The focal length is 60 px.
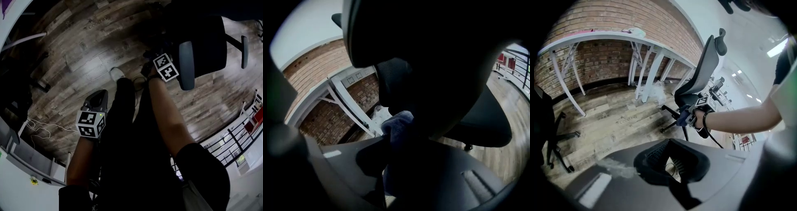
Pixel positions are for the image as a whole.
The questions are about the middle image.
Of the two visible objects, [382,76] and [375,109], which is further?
[375,109]

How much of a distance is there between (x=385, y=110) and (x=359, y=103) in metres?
0.48

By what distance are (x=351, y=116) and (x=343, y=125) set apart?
21.02 inches

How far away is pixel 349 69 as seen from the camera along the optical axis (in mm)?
329

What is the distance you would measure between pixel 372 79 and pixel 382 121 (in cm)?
80.9

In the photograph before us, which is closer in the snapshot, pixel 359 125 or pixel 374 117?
pixel 359 125

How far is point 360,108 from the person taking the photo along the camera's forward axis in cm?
46.3

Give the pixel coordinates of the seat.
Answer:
(484,119)

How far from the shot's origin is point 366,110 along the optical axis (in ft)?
3.45

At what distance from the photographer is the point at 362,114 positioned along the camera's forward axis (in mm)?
487

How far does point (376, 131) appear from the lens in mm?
749

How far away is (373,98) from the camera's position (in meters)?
1.15

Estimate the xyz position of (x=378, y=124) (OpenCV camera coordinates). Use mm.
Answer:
(-291, 251, 804)

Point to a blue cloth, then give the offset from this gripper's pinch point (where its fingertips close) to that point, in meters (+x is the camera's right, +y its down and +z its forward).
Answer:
(398, 123), offset (0.006, -0.024, -0.006)

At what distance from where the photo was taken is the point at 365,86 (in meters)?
0.98

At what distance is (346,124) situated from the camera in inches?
30.51

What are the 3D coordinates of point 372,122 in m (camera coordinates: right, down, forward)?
(-0.271, 0.169, 0.570)

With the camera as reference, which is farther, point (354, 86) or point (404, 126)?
point (354, 86)

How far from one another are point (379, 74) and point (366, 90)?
97.6 cm
